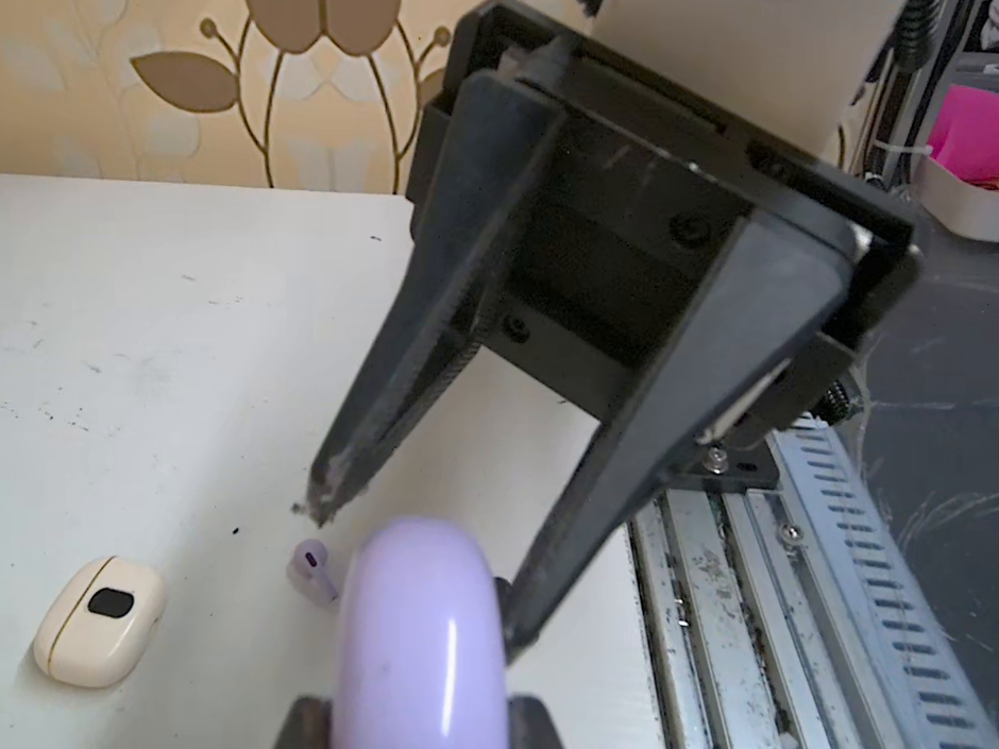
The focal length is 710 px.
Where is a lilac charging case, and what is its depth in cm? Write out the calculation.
Location: (422, 734)
Edge pixels: (331, 742), (509, 742)
Apparent size = 509 − 331 = 178 px
Actual size ≈ 2.0 cm
Distance = focal length × actual size ÷ apparent size = 710 × 2.0 ÷ 178 = 8.0 cm
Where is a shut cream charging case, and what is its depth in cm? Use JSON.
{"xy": [99, 622], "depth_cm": 29.4}
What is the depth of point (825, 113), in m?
0.148
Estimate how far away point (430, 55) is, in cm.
67.7
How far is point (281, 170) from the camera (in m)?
0.756
